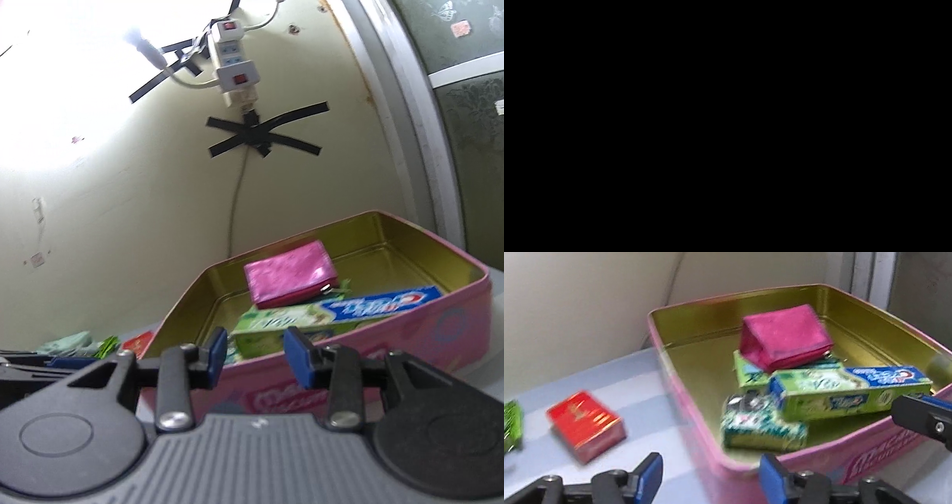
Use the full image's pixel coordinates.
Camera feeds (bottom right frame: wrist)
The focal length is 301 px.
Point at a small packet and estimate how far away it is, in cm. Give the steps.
Position in the image: (763, 427)
Opposite edges: (721, 418), (808, 425)
Size in the image = √((808 − 721)² + (425 − 418)²) = 87 px
Real size ≈ 7.8 cm
Distance = focal length × real size / size in the image = 301 × 7.8 / 87 = 27.0 cm
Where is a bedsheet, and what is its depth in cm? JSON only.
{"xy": [653, 388], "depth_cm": 35.9}
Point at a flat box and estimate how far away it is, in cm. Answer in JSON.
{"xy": [749, 374], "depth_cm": 31.8}
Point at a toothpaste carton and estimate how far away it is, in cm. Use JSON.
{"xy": [849, 393], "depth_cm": 25.8}
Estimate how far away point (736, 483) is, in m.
0.174
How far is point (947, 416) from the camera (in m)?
0.111
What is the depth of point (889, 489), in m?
0.083
